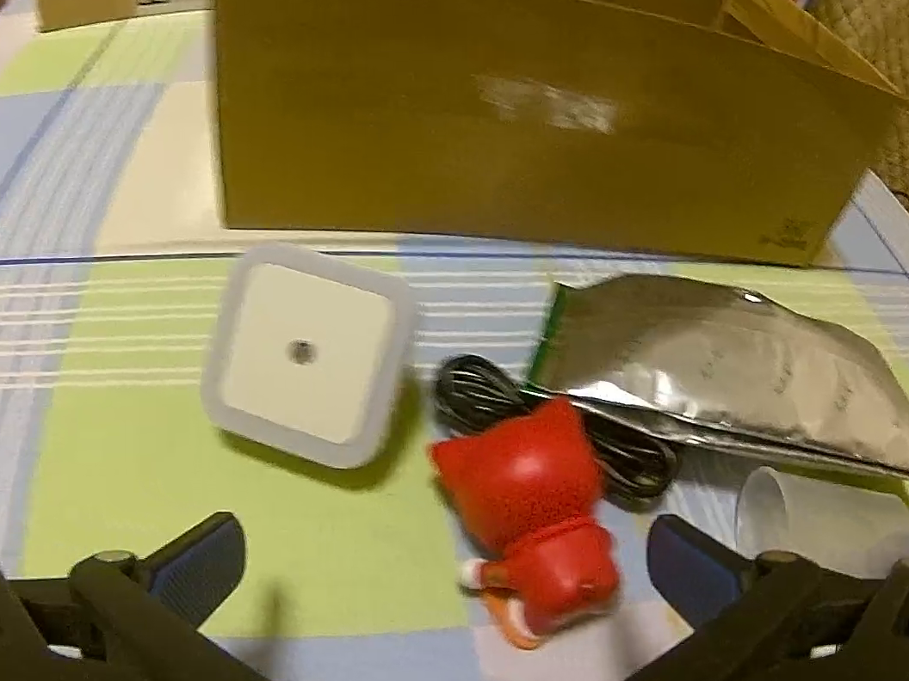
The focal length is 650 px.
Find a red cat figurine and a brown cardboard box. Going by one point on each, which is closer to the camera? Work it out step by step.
Red cat figurine: at (523, 484), depth: about 19.7 cm
Brown cardboard box: at (428, 61), depth: about 24.5 cm
Depths: 19.7 < 24.5
Closer to the camera: red cat figurine
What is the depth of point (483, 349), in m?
0.285
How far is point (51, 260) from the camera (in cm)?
27.3
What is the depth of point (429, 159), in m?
0.288
